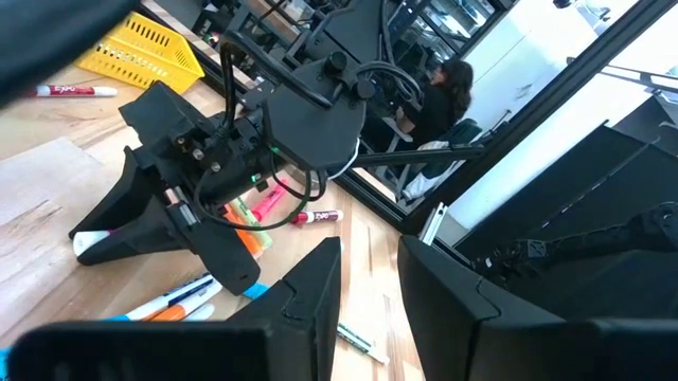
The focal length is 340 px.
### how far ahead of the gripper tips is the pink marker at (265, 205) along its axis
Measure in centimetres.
31.8cm

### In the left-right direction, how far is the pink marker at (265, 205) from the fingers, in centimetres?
11.0cm left

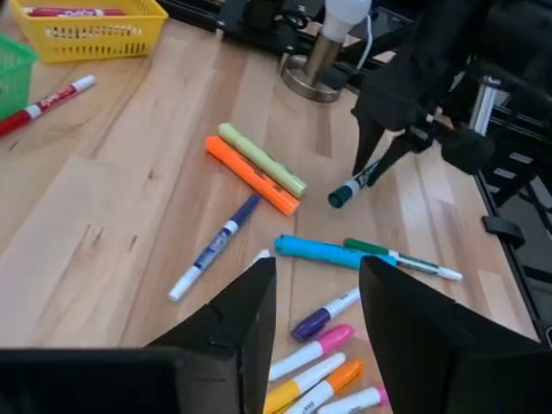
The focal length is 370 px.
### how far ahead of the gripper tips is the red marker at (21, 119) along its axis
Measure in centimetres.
24.7cm

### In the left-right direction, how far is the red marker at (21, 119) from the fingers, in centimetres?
25.4cm left

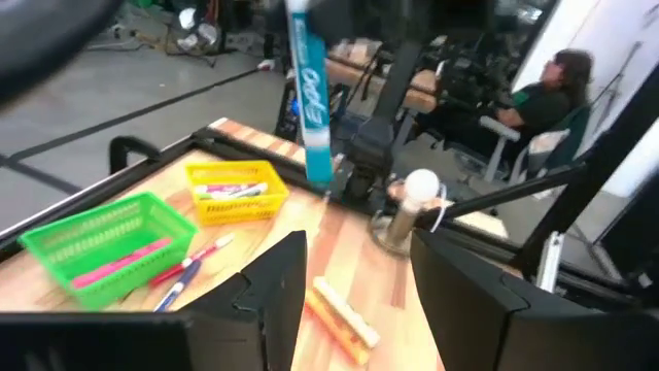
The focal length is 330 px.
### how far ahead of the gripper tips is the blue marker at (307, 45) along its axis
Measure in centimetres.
7.6cm

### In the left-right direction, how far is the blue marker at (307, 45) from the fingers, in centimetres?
2.2cm left

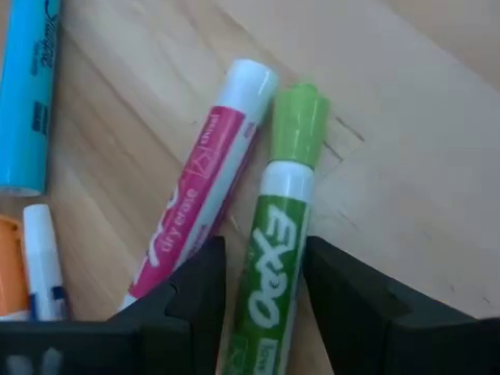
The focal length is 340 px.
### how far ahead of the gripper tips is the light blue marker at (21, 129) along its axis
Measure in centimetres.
2.4cm

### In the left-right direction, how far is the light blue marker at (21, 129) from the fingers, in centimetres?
8.6cm left

